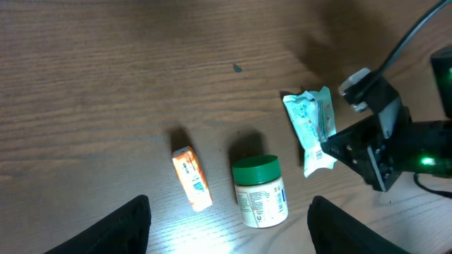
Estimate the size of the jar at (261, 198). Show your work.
Physical size ~ 9.3 cm
Edge pixels: (253, 156), (267, 226)
Apparent size = sqrt((267 - 253)**2 + (226 - 156)**2) = 71 px
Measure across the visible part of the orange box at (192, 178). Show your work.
Physical size ~ 2.8 cm
Edge pixels: (182, 183), (203, 174)
Apparent size = sqrt((203 - 182)**2 + (183 - 174)**2) = 23 px
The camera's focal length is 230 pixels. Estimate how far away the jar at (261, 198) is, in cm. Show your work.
Distance from the camera = focal length * physical size / apparent size = 230 * 9.3 / 71 = 30.1 cm
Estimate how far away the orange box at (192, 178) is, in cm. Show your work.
Distance from the camera = focal length * physical size / apparent size = 230 * 2.8 / 23 = 28.0 cm
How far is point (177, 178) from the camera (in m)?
0.324
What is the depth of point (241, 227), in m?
0.352
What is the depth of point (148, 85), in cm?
31.1
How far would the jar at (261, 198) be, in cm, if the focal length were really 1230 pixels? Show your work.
Distance from the camera = focal length * physical size / apparent size = 1230 * 9.3 / 71 = 161.1 cm
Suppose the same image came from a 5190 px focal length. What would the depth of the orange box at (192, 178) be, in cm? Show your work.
Distance from the camera = focal length * physical size / apparent size = 5190 * 2.8 / 23 = 631.8 cm
